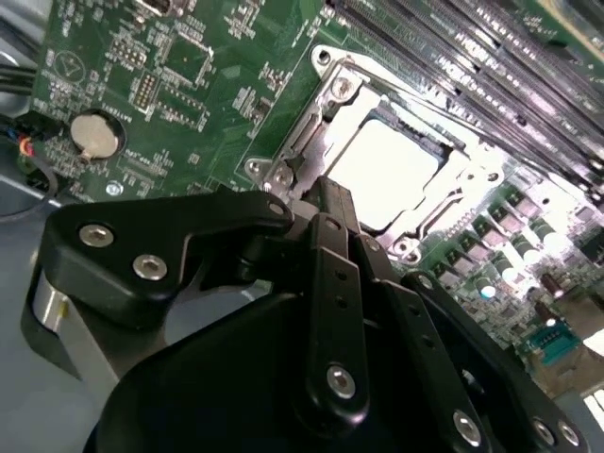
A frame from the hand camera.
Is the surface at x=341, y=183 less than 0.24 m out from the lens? Yes.
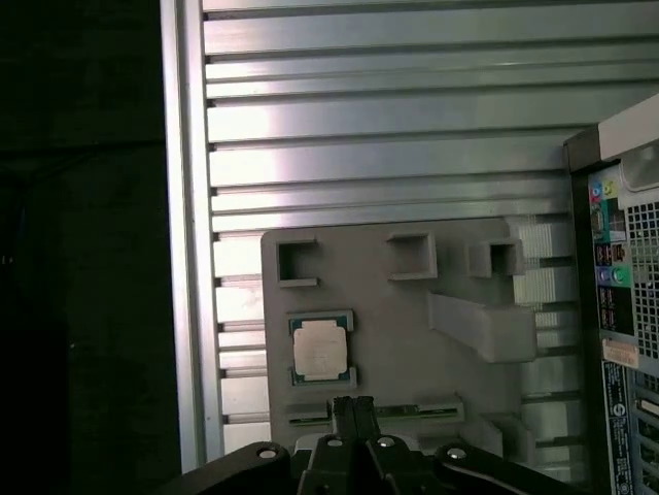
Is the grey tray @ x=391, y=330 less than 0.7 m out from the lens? Yes.
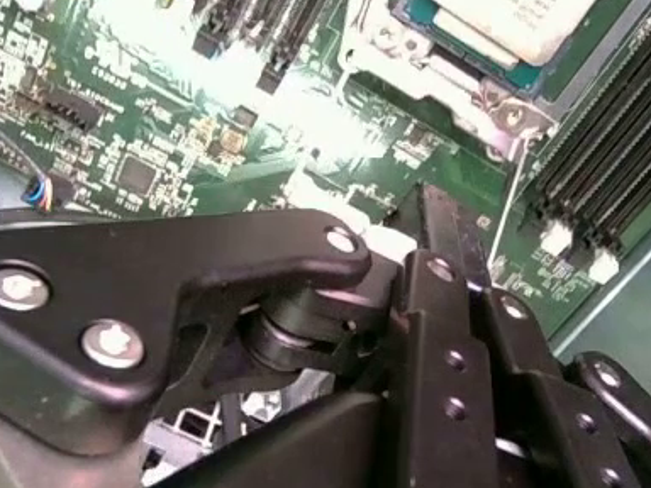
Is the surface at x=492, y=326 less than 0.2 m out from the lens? Yes.
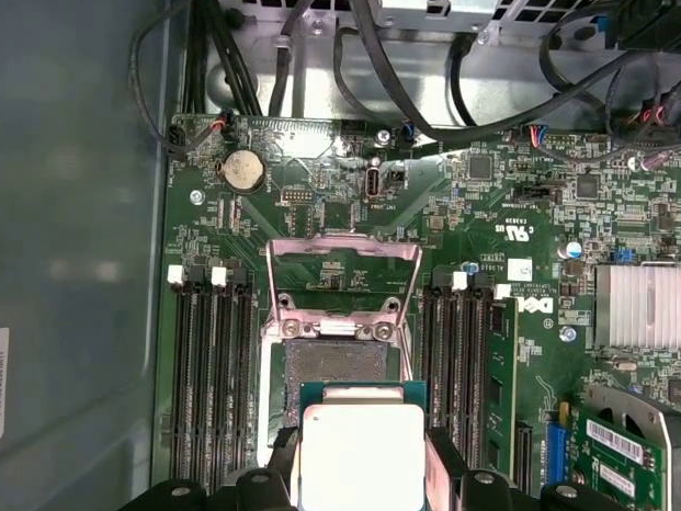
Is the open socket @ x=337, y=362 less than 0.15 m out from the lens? No.
